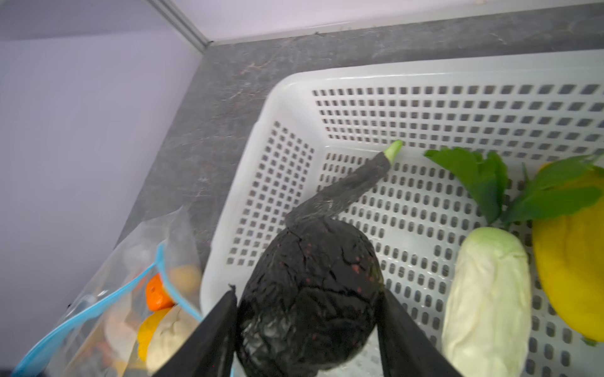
Q: Give me the depth of the spot at pixel (505, 182).
A: 19.2 cm.
Q: What is the distance between the camera and the spot at pixel (226, 212)?
A: 23.5 cm.
Q: How far are the spot at pixel (505, 182) and the spot at pixel (444, 291) from each other?
A: 11.5 cm.
Q: Checking: how far is the spot at pixel (163, 53) from the spot at pixel (226, 212)?
A: 55.6 cm.
Q: distance the spot at pixel (81, 275) and the spot at pixel (377, 356)
A: 70.3 cm.
Q: Range to the spot at pixel (424, 316)?
A: 21.5 cm.
Q: More than 50 cm between the camera and the spot at pixel (444, 291)? Write 1 for yes and 0 for no.
A: 0
